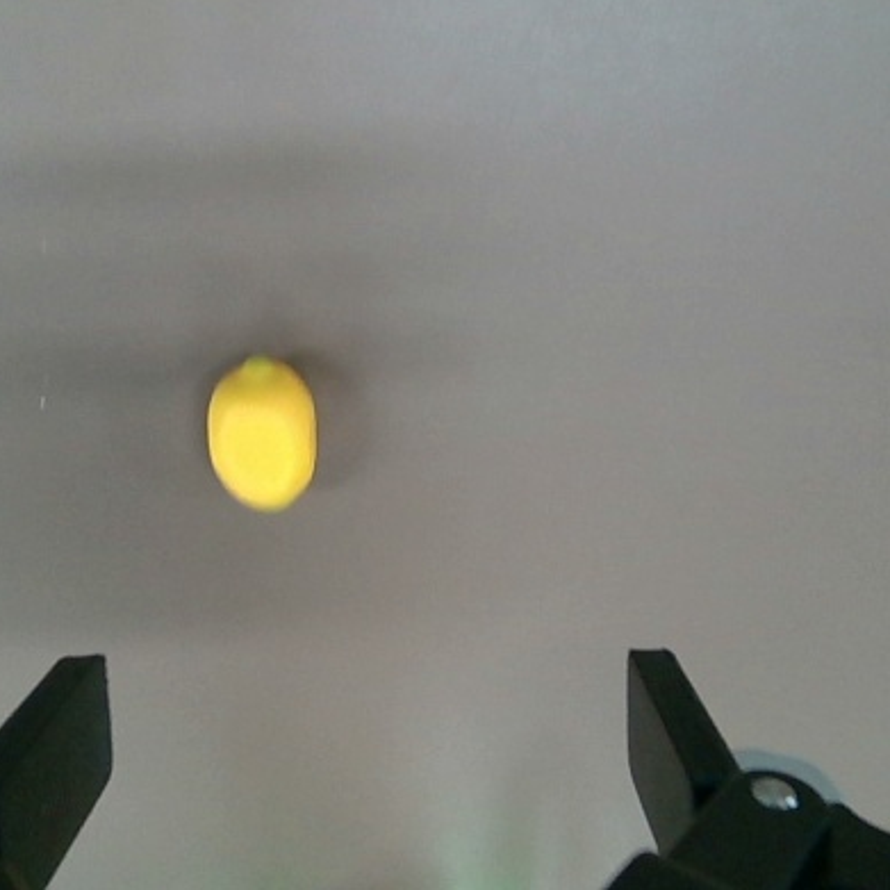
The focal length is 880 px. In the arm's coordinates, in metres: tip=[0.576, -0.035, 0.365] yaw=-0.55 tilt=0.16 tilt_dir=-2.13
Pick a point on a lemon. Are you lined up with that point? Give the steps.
Lemon: pixel (262, 433)
Spot straight below the gripper: (402, 275)
Error right in the picture ≈ -0.077 m
Error up in the picture ≈ -0.077 m
Picture right, in the arm's axes = (cos(yaw), sin(yaw)) = (cos(-0.55), sin(-0.55)) = (0.853, -0.523)
Picture up, in the arm's axes = (-sin(yaw), cos(yaw)) = (0.523, 0.853)
Move = error right × picture right + error up × picture up = -0.077 × (0.853, -0.523) + (-0.077) × (0.523, 0.853) = (-0.106, -0.025) m
Goal = tip + move = (0.576, -0.035) + (-0.106, -0.025) = (0.470, -0.060) m
Length of the move = √((-0.106)² + (-0.025)²) = 0.109 m
Lined up (within 0.02 m)? 0.109 ≥ 0.02, so no
